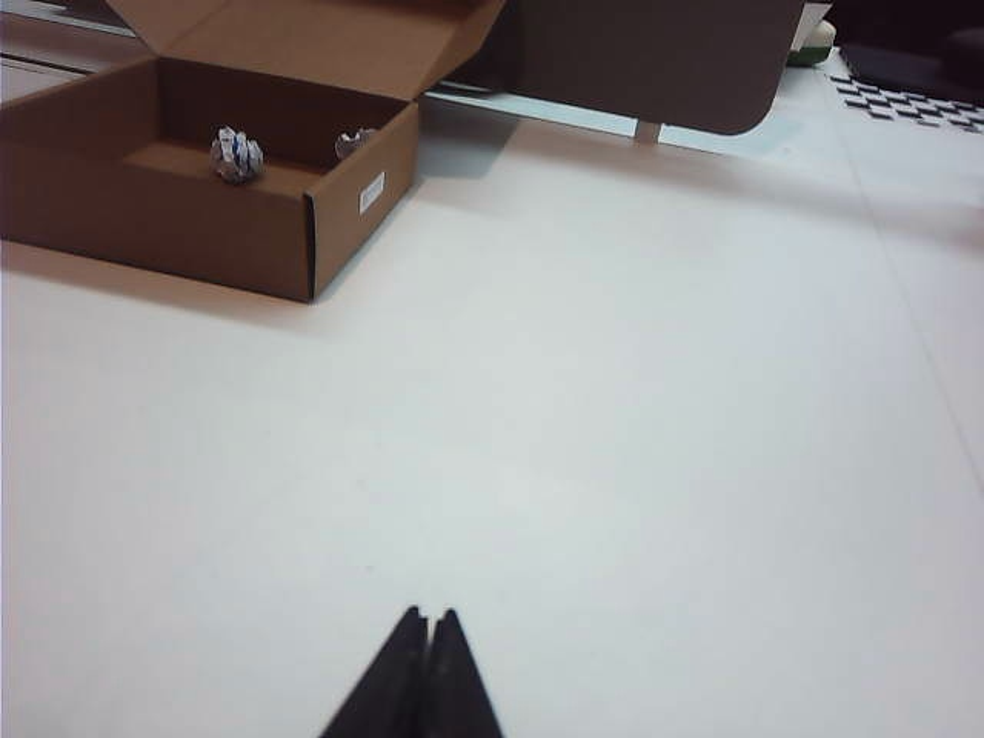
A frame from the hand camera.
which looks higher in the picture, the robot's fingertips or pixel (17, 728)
the robot's fingertips
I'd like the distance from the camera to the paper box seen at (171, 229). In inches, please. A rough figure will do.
14
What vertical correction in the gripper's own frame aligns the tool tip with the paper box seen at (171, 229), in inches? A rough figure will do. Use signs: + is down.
2
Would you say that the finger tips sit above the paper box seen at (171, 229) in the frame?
no
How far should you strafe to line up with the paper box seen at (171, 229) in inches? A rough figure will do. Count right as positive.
-7
